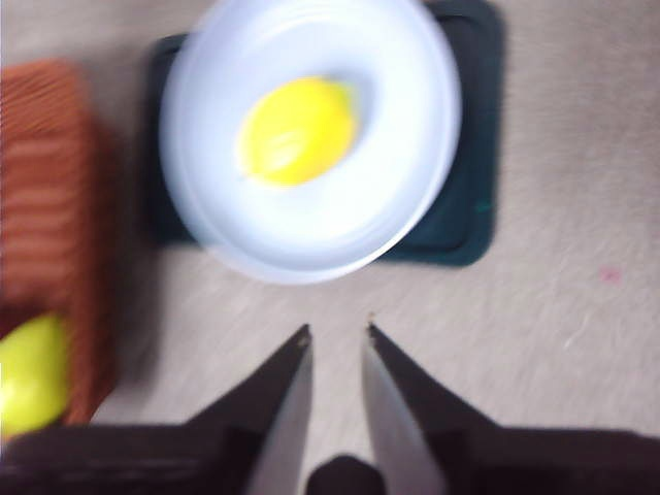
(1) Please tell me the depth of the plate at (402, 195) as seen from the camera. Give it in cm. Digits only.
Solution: 28.0
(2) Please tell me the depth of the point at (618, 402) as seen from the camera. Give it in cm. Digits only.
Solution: 25.1
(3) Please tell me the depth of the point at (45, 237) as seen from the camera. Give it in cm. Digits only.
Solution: 40.3
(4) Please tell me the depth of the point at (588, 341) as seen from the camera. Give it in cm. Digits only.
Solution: 25.6
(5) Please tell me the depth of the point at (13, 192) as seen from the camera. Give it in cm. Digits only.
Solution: 41.8
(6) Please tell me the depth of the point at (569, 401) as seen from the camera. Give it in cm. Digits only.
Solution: 26.0
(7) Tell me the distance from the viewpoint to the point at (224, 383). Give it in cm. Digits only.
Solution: 34.7
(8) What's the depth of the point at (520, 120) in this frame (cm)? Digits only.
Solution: 26.8
